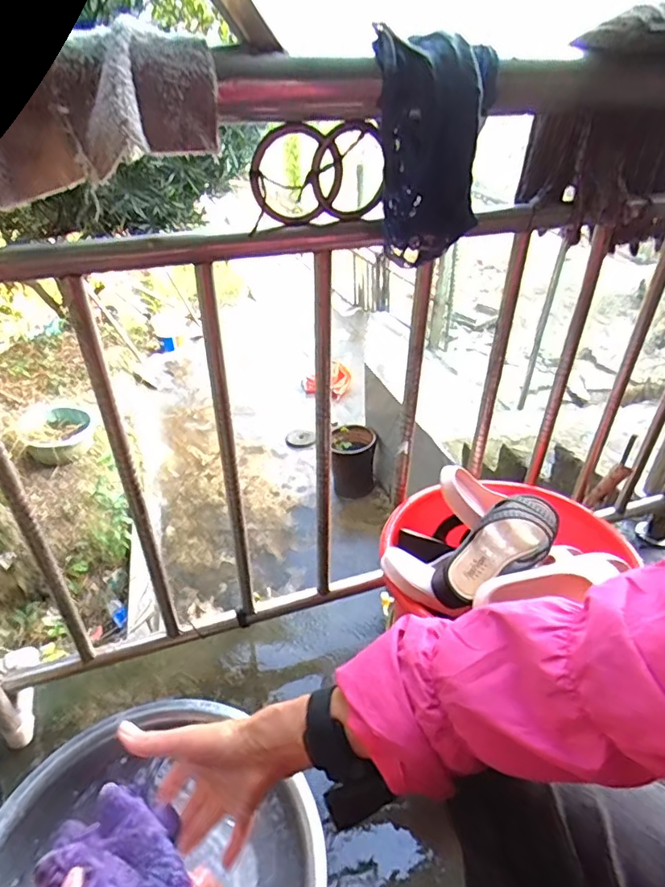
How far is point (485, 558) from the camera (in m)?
0.666
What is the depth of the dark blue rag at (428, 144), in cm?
51.6
